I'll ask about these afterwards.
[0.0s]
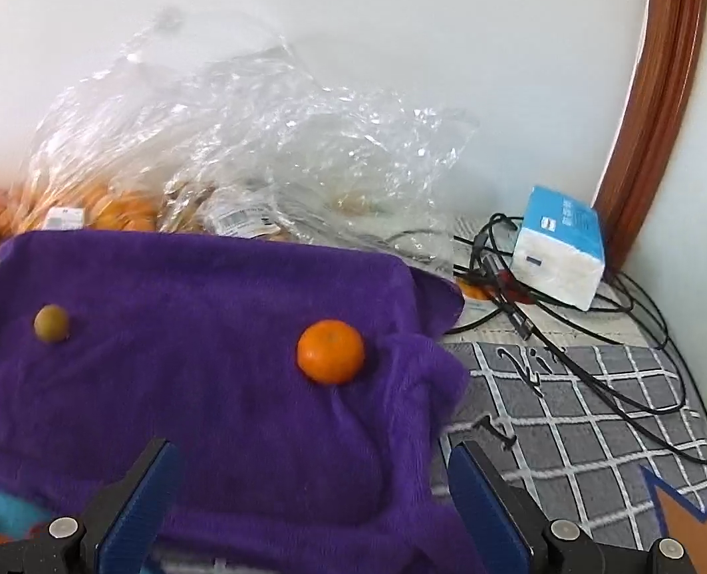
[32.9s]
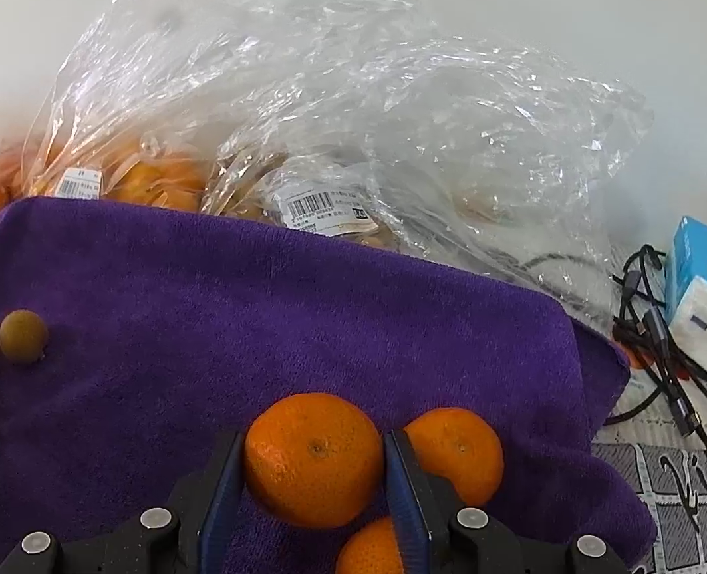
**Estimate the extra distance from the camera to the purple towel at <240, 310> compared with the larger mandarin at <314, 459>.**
0.097 meters

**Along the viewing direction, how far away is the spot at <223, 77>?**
0.250 meters

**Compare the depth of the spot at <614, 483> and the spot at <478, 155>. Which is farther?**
The spot at <478, 155>

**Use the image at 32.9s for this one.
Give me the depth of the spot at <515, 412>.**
0.157 meters

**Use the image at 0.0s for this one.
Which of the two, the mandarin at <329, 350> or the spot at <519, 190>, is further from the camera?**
The spot at <519, 190>

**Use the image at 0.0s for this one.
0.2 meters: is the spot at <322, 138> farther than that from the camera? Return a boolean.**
True

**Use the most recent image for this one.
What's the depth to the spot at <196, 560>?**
0.059 meters

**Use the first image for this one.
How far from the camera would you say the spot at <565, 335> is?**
0.323 meters

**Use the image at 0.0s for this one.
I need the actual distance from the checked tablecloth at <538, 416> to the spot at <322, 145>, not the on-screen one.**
0.274 meters

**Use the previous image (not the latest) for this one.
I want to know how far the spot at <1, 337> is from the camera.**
0.223 meters

